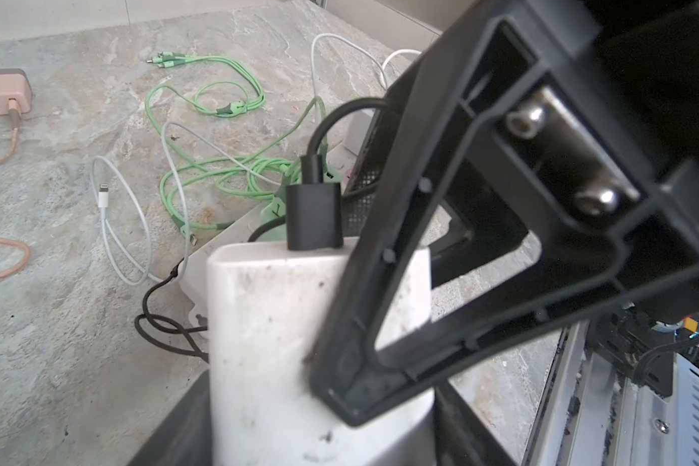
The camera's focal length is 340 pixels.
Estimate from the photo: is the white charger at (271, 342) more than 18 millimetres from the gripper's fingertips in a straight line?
yes
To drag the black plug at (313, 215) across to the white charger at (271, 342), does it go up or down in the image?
down
